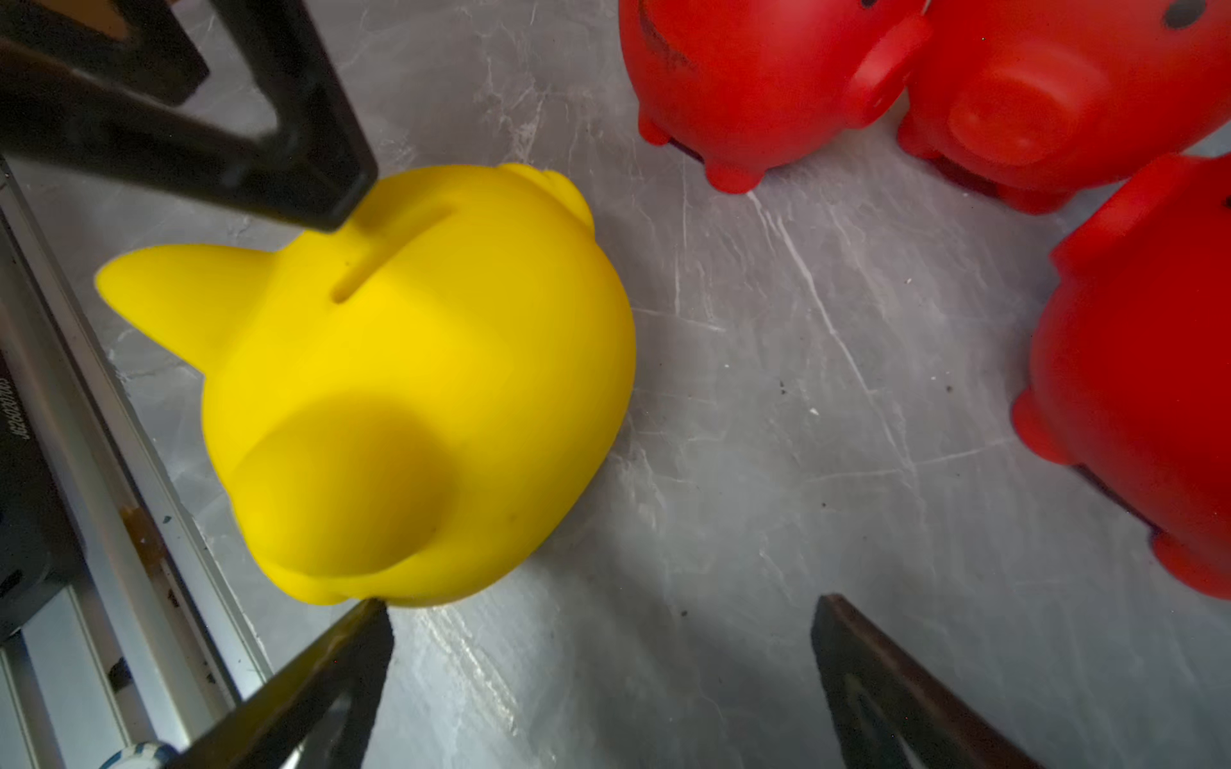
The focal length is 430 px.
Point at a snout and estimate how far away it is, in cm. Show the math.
Pixel: (1032, 100)
Endpoints: (986, 66), (1070, 145)
Span in pixels = √((1070 - 986)² + (145 - 66)²) = 115 px
True span ≈ 3.6 cm
Depth = focal length · true span / span in pixels = 430 · 3.6 / 115 = 13.5 cm
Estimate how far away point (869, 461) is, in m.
0.158
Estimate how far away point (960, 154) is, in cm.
16.7
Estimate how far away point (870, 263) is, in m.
0.186
